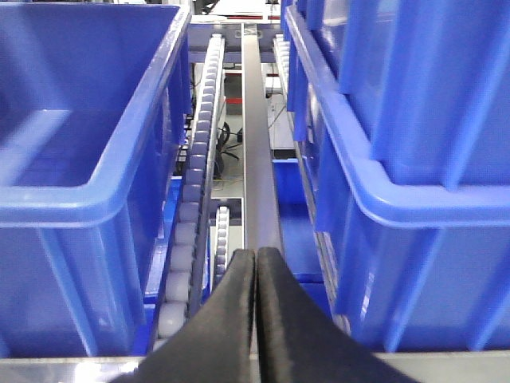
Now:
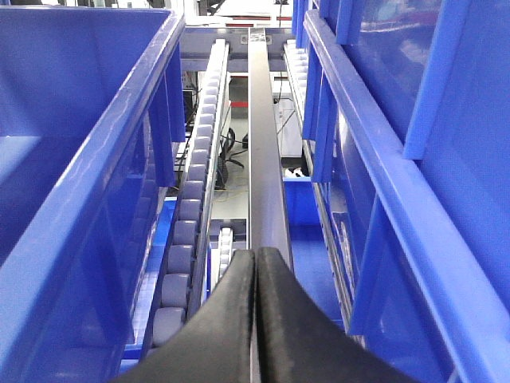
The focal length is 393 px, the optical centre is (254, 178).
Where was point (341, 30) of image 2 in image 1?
[310, 19]
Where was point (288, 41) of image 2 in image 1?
[277, 35]
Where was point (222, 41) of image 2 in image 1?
[218, 35]
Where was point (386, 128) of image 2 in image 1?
[333, 81]
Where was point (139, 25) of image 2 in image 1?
[155, 18]
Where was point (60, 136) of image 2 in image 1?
[87, 111]
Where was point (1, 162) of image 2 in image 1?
[43, 130]
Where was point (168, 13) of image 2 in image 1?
[178, 8]
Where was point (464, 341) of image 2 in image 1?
[349, 165]
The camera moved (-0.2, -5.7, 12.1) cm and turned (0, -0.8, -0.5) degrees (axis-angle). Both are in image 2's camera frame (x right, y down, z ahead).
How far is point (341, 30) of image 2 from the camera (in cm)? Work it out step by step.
In image 1: (310, 19)
Lens distortion: small
Without the rotation = (310, 19) rotated by (0, 0.8, 0.5) degrees = (317, 19)
Disparity in x = 317 - 341 = -24 px
Pixels from centre = 317 - 254 = 63 px
Depth = (focal length * move right - pixels from centre * move ahead) / disparity = (393 * (-0.2) - 63 * 12.1) / (-24) = (-78.6 - 762.3) / (-24) = -840.9 / (-24) = 35.0 cm
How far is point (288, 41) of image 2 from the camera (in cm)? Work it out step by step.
In image 1: (277, 35)
Lens distortion: small
Without the rotation = (277, 35) rotated by (0, 0.8, 0.5) degrees = (284, 35)
Disparity in y = 35 - 41 = -6 px, too small to triangulate
Depth by eye ~ 98.7 cm
